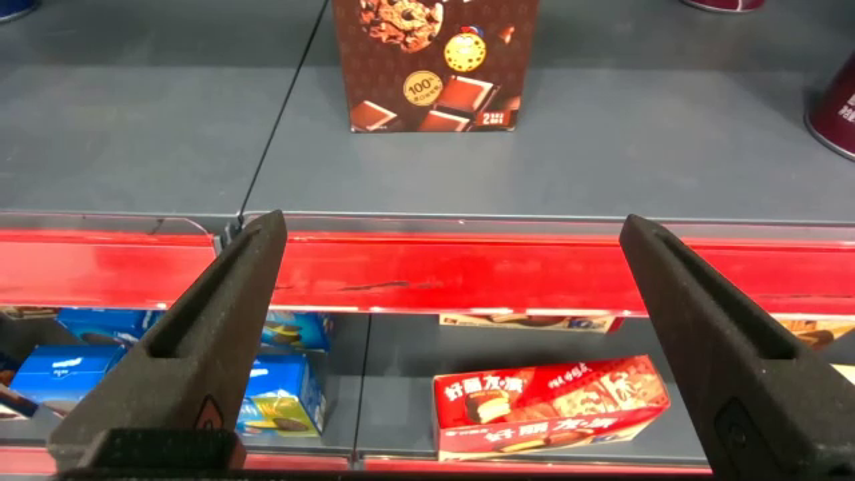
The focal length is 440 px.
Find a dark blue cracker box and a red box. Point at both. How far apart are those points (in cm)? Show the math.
Dark blue cracker box: at (283, 406), depth ≈ 47.3 cm
Red box: at (521, 409), depth ≈ 46.0 cm
Gap in the image plane ≈ 25.6 cm
Depth gap = 47.3 - 46.0 = 1.3 cm
Straight-line distance = sqrt(gap in the image plane^2 + depth gap^2) = sqrt(25.6^2 + 1.3^2) = 25.6 cm
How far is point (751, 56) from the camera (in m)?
0.366
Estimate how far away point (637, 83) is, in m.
0.349
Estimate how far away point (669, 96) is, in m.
0.338
